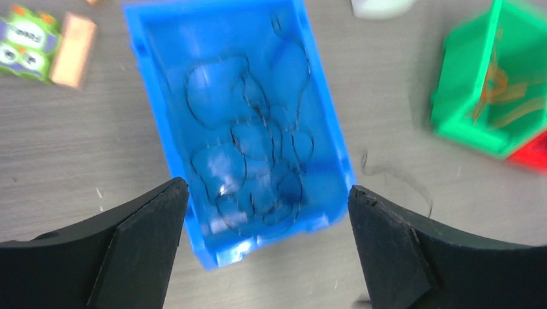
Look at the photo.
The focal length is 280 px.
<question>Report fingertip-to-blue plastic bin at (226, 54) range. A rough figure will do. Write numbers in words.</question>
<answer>twenty-four centimetres</answer>
